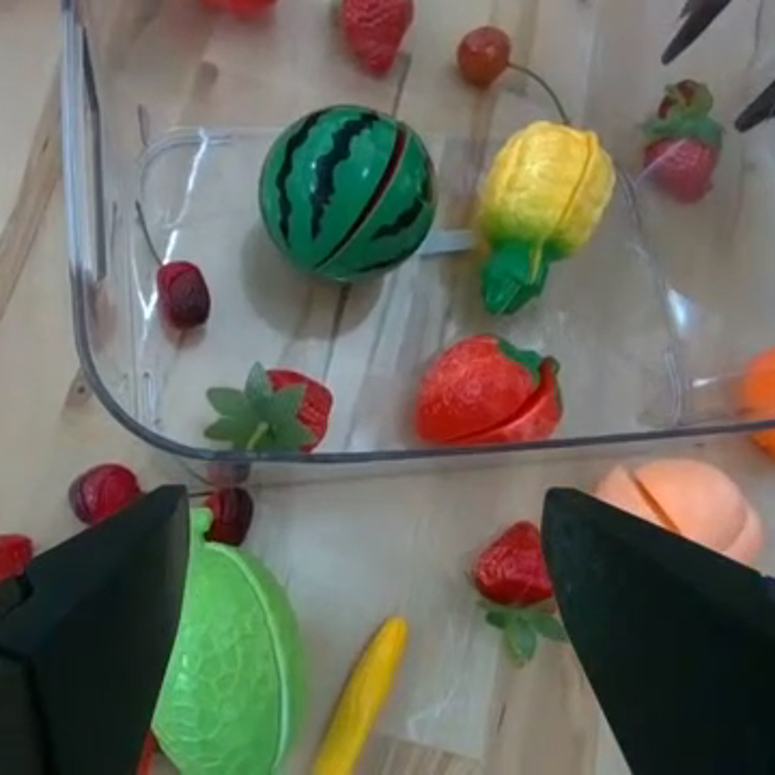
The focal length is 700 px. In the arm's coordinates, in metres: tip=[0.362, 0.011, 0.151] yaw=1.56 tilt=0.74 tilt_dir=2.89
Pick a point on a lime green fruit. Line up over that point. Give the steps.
Lime green fruit: pixel (229, 657)
Spot straight below the gripper: (265, 586)
Gap right in the picture ≈ -0.011 m
Gap up in the picture ≈ -0.020 m
Picture right, in the arm's axes = (cos(yaw), sin(yaw)) = (cos(1.56), sin(1.56)) = (0.011, 1.000)
Picture up, in the arm's axes = (-sin(yaw), cos(yaw)) = (-1.000, 0.011)
Move = gap right × picture right + gap up × picture up = -0.011 × (0.011, 1.000) + (-0.020) × (-1.000, 0.011) = (0.020, -0.011) m
Target = tip + move = (0.362, 0.011) + (0.020, -0.011) = (0.382, 0.000) m
Distance to move = √(0.020² + (-0.011)²) = 0.023 m
Lined up to begin with (within 0.02 m)? 0.023 ≥ 0.02, so no
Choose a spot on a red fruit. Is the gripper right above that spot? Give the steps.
Red fruit: pixel (487, 392)
Spot straight below the gripper: (265, 586)
Gap right in the picture ≈ 0.074 m
Gap up in the picture ≈ 0.065 m
Picture right, in the arm's axes = (cos(yaw), sin(yaw)) = (cos(1.56), sin(1.56)) = (0.011, 1.000)
Picture up, in the arm's axes = (-sin(yaw), cos(yaw)) = (-1.000, 0.011)
Move = gap right × picture right + gap up × picture up = 0.074 × (0.011, 1.000) + 0.065 × (-1.000, 0.011) = (-0.064, 0.075) m
Target = tip + move = (0.362, 0.011) + (-0.064, 0.075) = (0.298, 0.086) m
Distance to move = √((-0.064)² + 0.075²) = 0.099 m
Lined up (within 0.02 m)? 0.099 ≥ 0.02, so no
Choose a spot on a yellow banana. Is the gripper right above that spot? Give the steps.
Yellow banana: pixel (358, 694)
Spot straight below the gripper: (265, 586)
Gap right in the picture ≈ 0.036 m
Gap up in the picture ≈ -0.032 m
Picture right, in the arm's axes = (cos(yaw), sin(yaw)) = (cos(1.56), sin(1.56)) = (0.011, 1.000)
Picture up, in the arm's axes = (-sin(yaw), cos(yaw)) = (-1.000, 0.011)
Move = gap right × picture right + gap up × picture up = 0.036 × (0.011, 1.000) + (-0.032) × (-1.000, 0.011) = (0.032, 0.036) m
Target = tip + move = (0.362, 0.011) + (0.032, 0.036) = (0.394, 0.047) m
Distance to move = √(0.032² + 0.036²) = 0.048 m
Lined up (within 0.02 m)? 0.048 ≥ 0.02, so no
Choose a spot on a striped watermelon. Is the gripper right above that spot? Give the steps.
Striped watermelon: pixel (347, 190)
Spot straight below the gripper: (265, 586)
Gap right in the picture ≈ 0.020 m
Gap up in the picture ≈ 0.121 m
Picture right, in the arm's axes = (cos(yaw), sin(yaw)) = (cos(1.56), sin(1.56)) = (0.011, 1.000)
Picture up, in the arm's axes = (-sin(yaw), cos(yaw)) = (-1.000, 0.011)
Move = gap right × picture right + gap up × picture up = 0.020 × (0.011, 1.000) + 0.121 × (-1.000, 0.011) = (-0.121, 0.021) m
Target = tip + move = (0.362, 0.011) + (-0.121, 0.021) = (0.241, 0.032) m
Distance to move = √((-0.121)² + 0.021²) = 0.123 m
Lined up (within 0.02 m)? 0.123 ≥ 0.02, so no
